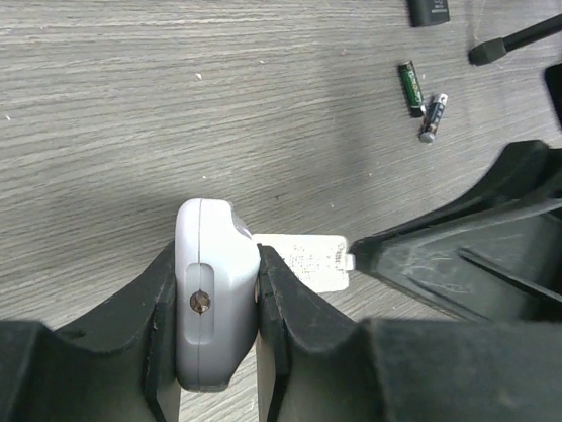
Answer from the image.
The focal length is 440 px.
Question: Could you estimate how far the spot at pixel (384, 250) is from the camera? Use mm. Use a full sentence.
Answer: The camera sees the spot at pixel (384, 250) at a depth of 186 mm.

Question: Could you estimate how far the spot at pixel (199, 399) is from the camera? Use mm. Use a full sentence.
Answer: The camera sees the spot at pixel (199, 399) at a depth of 230 mm.

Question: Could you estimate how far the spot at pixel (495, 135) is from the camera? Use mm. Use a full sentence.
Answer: The camera sees the spot at pixel (495, 135) at a depth of 440 mm.

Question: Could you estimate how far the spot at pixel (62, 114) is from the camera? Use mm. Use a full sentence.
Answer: The camera sees the spot at pixel (62, 114) at a depth of 179 mm.

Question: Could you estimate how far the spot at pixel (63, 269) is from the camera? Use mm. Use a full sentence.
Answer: The camera sees the spot at pixel (63, 269) at a depth of 181 mm.

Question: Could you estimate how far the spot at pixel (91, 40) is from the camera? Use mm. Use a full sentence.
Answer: The camera sees the spot at pixel (91, 40) at a depth of 186 mm.

